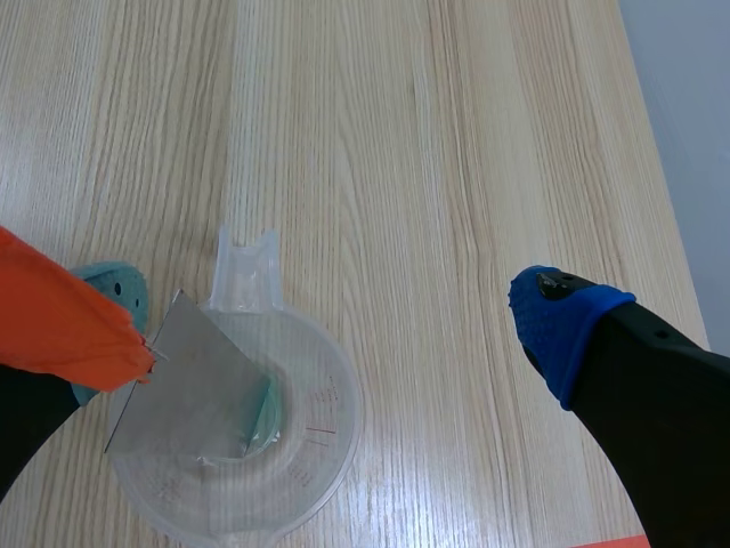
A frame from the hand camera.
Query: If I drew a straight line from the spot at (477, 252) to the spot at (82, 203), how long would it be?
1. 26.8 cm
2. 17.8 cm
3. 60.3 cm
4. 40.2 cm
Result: 1
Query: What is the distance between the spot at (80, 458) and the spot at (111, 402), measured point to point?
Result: 3.0 cm.
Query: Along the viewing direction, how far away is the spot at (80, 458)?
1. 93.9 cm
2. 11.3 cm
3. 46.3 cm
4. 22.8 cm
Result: 4
